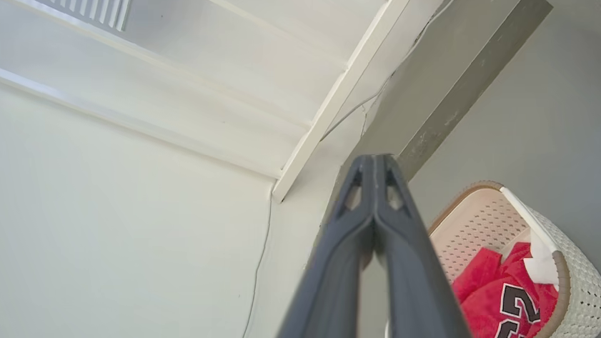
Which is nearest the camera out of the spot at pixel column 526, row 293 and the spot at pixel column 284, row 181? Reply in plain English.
The spot at pixel column 526, row 293 is closer to the camera.
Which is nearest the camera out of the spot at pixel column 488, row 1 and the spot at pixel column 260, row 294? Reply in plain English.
The spot at pixel column 488, row 1 is closer to the camera.
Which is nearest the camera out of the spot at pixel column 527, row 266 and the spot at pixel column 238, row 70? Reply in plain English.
The spot at pixel column 527, row 266 is closer to the camera.
